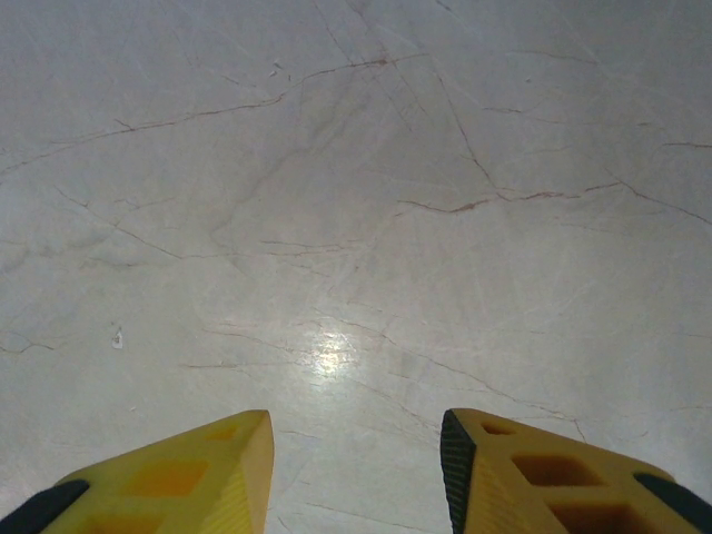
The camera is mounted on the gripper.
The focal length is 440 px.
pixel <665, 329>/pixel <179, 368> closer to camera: Pixel <665, 329>
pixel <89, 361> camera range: 201mm
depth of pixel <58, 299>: 194mm
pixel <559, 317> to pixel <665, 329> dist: 34mm
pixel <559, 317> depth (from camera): 150mm
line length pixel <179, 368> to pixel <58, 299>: 63mm
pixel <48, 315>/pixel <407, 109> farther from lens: Pixel <48, 315>
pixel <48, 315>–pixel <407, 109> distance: 182mm
